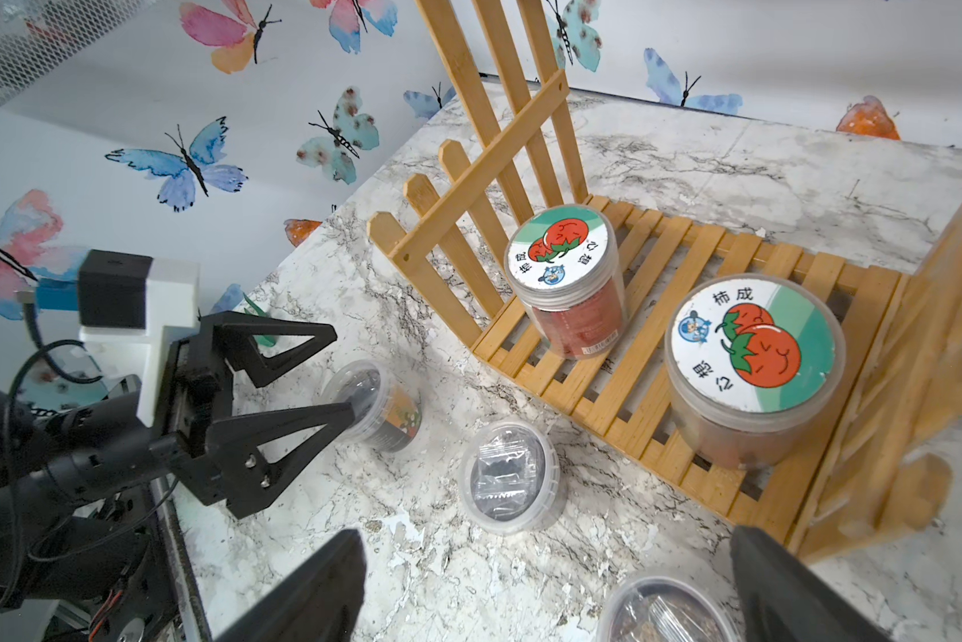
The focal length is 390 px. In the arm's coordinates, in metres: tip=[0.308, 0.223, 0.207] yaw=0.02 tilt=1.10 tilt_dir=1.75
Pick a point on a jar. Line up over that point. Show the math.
Jar: at (755, 340)
Going straight down, the gripper lands at: (618, 592)
Gap right in the picture ≈ 0.089 m
Gap up in the picture ≈ 0.100 m
Picture right, in the arm's axes = (cos(yaw), sin(yaw)) = (cos(0.02), sin(0.02)) = (1.000, 0.020)
Picture up, in the arm's axes = (-sin(yaw), cos(yaw)) = (-0.020, 1.000)
Move = gap right * picture right + gap up * picture up = 0.089 * (1.000, 0.020) + 0.100 * (-0.020, 1.000) = (0.087, 0.102) m
Goal = tip + move = (0.308, 0.223) + (0.087, 0.102) = (0.395, 0.325) m
Length of the move = sqrt(0.087^2 + 0.102^2) = 0.134 m
Already lined up (within 0.02 m)? 0.134 >= 0.02, so no
